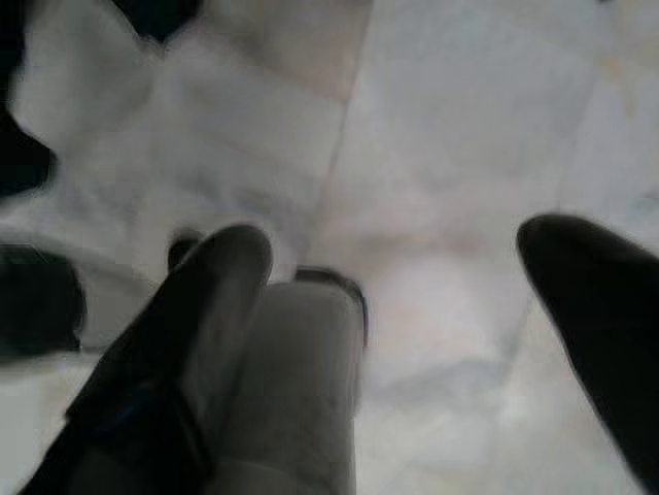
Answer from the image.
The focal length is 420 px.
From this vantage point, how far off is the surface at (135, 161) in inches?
23.0
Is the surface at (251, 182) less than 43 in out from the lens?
Yes
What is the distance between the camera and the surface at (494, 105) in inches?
21.5
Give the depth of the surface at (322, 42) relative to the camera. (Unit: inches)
22.0
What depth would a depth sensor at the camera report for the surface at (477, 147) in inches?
21.7
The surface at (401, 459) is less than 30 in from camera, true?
Yes
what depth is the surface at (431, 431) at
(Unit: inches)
23.4
